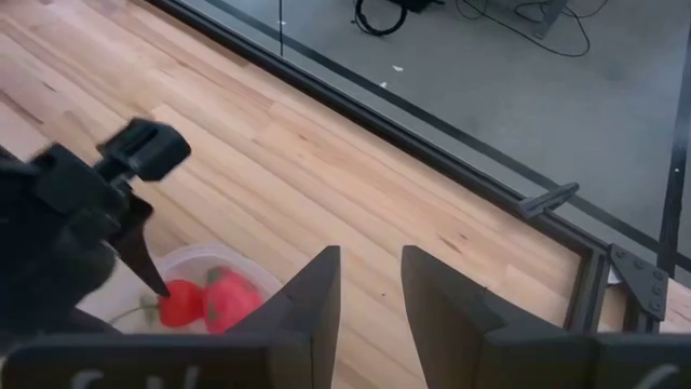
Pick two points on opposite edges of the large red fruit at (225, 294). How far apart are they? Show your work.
Physical size ≈ 3.9 cm
Endpoints: (204, 310), (246, 280)
Size in the image = √((246 - 204)² + (310 - 280)²) = 52 px
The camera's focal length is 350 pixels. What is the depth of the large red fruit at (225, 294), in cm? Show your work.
Distance from the camera = focal length · physical size / size in the image = 350 · 3.9 / 52 = 26.2 cm
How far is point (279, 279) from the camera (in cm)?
33.9
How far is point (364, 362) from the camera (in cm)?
31.0
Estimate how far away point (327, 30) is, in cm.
203.5
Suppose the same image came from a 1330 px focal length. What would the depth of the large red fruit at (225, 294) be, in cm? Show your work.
Distance from the camera = focal length · physical size / size in the image = 1330 · 3.9 / 52 = 99.8 cm
